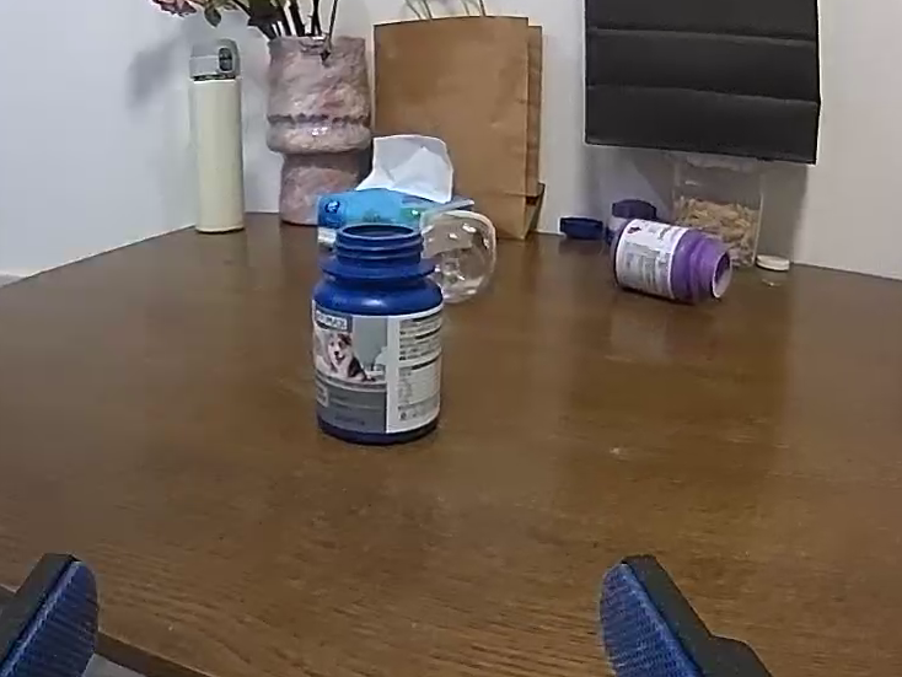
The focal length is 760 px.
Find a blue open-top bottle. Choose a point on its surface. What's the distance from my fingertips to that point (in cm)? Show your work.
Where the fingertips would meet: at (356, 561), depth ≈ 12.9 cm
Blue open-top bottle: at (381, 349), depth ≈ 34.4 cm
Forward = object depth − fingertip depth = 34.4 − 12.9 = 21.5 cm
Right of the fingertips ≈ 1.3 cm
Down from the fingertips ≈ -3.8 cm
Total distance = √(forward² + right² + down²) = √(21.5² + 1.3² + (-3.8)²) = 21.9 cm
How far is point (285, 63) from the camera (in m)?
0.867
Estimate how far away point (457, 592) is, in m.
0.255
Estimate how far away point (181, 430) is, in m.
0.380
